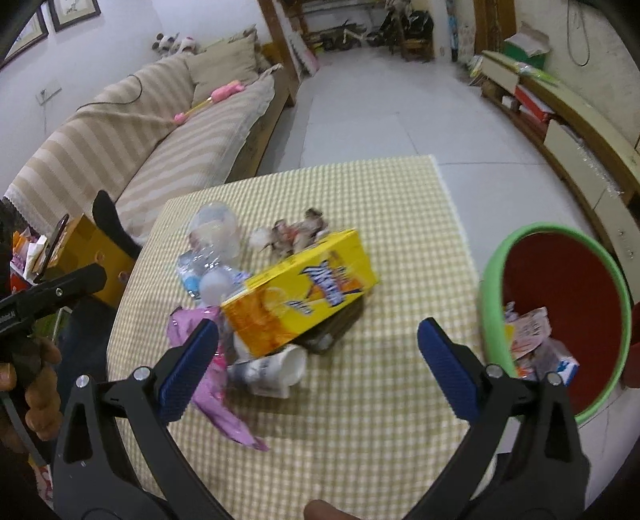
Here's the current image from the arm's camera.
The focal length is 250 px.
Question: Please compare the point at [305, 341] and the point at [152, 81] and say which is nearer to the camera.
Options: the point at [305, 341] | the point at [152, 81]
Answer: the point at [305, 341]

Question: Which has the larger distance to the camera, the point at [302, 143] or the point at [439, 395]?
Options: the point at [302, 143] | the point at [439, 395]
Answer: the point at [302, 143]

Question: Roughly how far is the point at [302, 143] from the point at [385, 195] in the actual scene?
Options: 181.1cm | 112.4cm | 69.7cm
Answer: 112.4cm

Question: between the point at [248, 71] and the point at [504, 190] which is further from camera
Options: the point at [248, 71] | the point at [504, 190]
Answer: the point at [248, 71]

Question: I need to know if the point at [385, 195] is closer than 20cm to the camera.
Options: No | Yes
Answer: No

